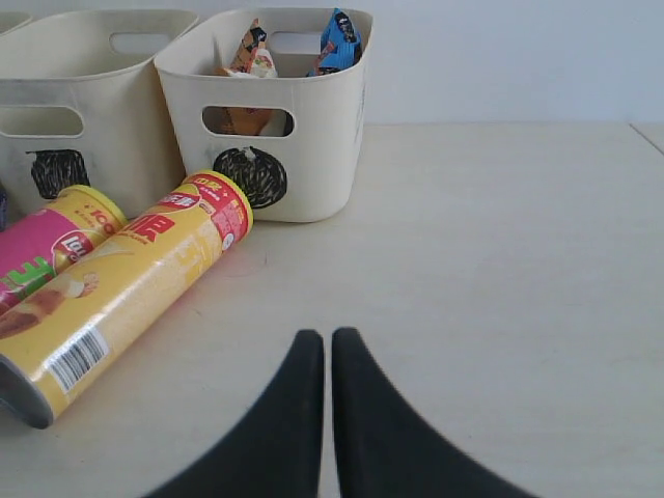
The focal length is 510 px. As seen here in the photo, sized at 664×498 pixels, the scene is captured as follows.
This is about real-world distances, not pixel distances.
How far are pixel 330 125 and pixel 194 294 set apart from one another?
0.580 feet

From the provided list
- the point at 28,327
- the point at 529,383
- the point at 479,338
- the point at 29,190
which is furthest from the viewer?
the point at 29,190

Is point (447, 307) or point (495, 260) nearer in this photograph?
point (447, 307)

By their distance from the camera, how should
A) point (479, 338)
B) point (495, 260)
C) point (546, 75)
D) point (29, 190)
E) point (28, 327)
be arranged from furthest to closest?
point (546, 75) → point (29, 190) → point (495, 260) → point (479, 338) → point (28, 327)

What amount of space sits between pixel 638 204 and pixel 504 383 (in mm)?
285

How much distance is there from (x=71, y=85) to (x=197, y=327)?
0.700 ft

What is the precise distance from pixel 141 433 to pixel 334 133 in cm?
26.6

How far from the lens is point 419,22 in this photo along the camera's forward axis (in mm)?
605

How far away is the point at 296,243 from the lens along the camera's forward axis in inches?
18.27

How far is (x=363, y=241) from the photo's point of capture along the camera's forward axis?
18.31 inches

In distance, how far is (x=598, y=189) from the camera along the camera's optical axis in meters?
0.533

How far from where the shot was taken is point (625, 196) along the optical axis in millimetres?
520

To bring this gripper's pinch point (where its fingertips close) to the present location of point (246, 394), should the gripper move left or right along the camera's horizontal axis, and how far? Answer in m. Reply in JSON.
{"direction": "left", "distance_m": 0.054}

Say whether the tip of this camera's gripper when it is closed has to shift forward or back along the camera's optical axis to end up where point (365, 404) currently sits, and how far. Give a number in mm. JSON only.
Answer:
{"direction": "back", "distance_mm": 37}

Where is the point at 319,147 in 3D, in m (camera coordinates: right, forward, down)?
(-0.010, 0.435, -0.069)

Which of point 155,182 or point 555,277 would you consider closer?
point 555,277

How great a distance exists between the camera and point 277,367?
34.7cm

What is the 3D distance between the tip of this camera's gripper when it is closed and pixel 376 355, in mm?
243

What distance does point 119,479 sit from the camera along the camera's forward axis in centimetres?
28.5

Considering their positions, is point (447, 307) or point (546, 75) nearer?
point (447, 307)

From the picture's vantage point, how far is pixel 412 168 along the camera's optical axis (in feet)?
1.901

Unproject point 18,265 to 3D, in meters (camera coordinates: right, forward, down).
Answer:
(-0.203, 0.336, 0.024)

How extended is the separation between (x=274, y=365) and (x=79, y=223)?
17.7cm

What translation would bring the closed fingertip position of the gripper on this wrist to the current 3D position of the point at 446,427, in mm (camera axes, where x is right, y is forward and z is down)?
(70, 187, 87)

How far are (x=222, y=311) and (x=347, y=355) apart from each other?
0.305m

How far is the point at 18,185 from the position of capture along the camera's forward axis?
18.50 inches

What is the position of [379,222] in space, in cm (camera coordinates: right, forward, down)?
(4.6, 49.0, -0.6)
